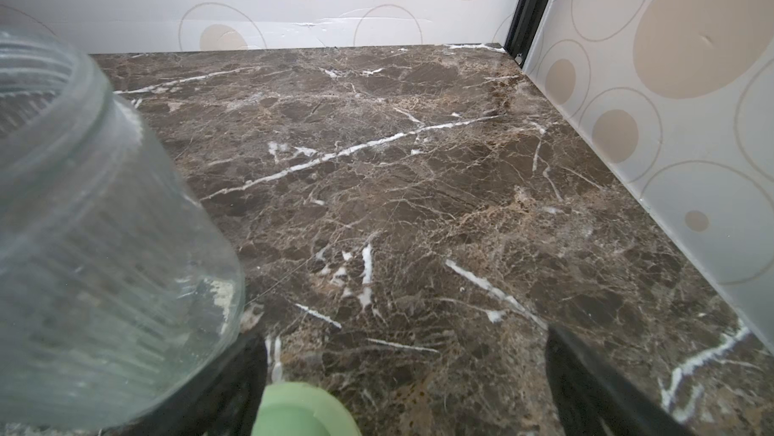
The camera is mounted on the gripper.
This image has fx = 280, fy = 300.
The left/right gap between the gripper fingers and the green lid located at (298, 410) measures 0.050 metres to the left.
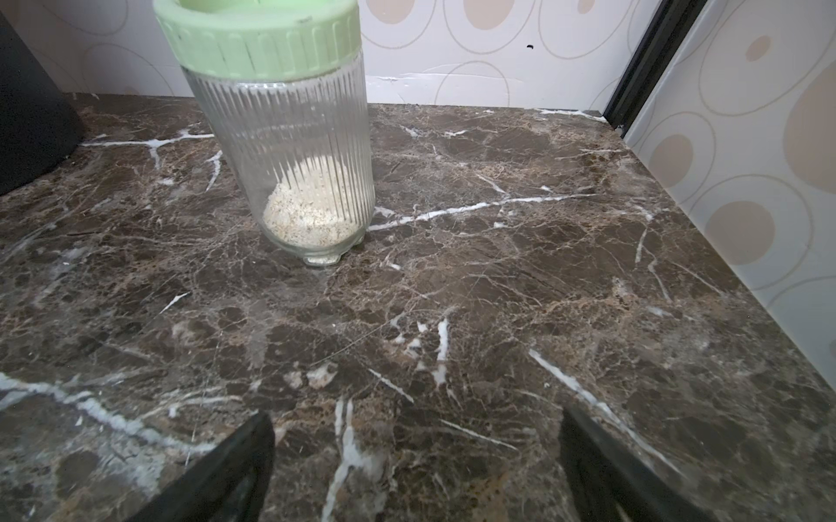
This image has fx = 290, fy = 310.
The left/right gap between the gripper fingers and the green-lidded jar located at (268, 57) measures 0.055 metres to the left.
